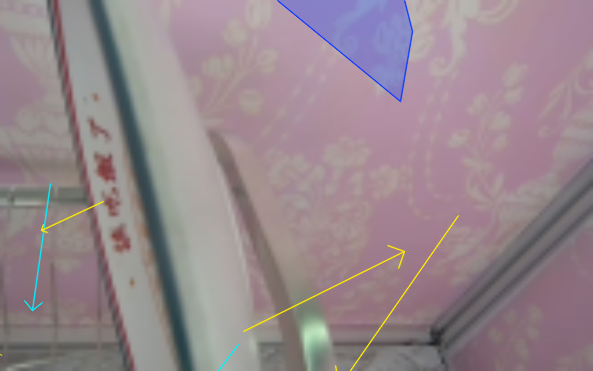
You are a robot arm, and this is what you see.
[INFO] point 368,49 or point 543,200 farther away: point 543,200
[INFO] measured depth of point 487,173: 0.505 m
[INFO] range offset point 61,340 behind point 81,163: 0.290 m
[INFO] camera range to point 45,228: 0.396 m
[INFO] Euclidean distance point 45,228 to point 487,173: 0.504 m
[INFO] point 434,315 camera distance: 0.709 m
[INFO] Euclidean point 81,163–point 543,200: 0.570 m
